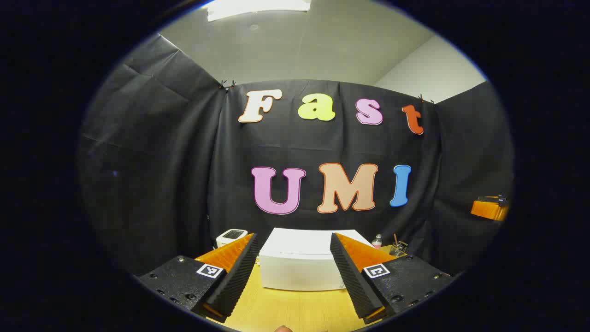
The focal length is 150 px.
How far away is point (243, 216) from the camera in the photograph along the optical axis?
80.8 centimetres

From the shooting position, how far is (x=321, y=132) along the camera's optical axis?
79.6 centimetres

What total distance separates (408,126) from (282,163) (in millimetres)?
897

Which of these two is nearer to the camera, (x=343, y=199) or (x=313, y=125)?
(x=343, y=199)

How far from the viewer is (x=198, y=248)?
63.4 centimetres

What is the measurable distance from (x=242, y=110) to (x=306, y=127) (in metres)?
0.472

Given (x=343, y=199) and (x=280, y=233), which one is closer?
(x=280, y=233)

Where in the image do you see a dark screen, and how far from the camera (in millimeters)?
(232, 235), 663 millimeters

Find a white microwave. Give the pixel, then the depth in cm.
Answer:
(299, 269), 34.9 cm

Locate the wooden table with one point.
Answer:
(286,309)

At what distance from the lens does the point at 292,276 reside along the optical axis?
347 millimetres

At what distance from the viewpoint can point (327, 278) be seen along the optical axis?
34.0 cm

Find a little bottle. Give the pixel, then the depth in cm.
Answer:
(377, 240), 64.4 cm

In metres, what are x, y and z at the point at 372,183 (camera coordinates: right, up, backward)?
(0.424, -0.090, -0.720)

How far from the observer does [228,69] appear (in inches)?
38.80

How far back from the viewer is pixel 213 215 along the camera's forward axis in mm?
796

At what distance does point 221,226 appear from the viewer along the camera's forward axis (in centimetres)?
80.0

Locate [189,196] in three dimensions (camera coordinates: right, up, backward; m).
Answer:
(-0.574, -0.171, -0.649)

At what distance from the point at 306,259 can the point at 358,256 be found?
354mm

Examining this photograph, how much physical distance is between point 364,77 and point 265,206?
1.893 metres

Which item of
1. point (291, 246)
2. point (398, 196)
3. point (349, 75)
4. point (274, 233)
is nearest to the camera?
point (291, 246)
